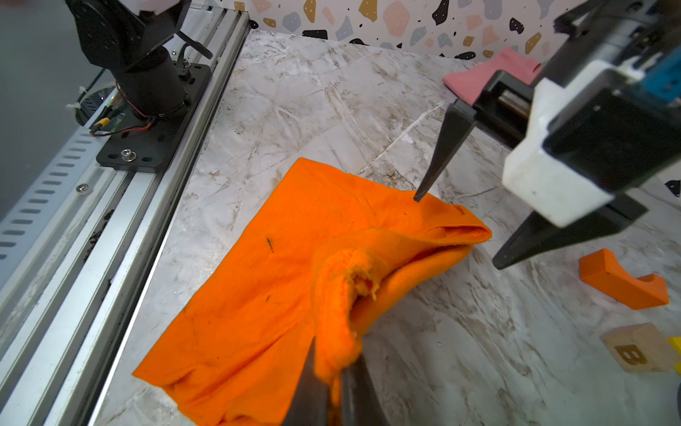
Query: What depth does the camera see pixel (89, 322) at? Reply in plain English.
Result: Maybe 19.4 centimeters.
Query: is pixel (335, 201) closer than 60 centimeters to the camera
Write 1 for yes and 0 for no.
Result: 1
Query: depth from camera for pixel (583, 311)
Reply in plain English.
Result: Pixel (583, 311) sits about 25.2 centimeters away.
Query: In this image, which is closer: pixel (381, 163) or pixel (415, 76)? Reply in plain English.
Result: That would be pixel (381, 163).
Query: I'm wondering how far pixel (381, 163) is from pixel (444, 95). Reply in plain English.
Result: They're about 21.9 centimeters apart.
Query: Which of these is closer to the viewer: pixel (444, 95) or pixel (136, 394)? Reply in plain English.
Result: That's pixel (136, 394).
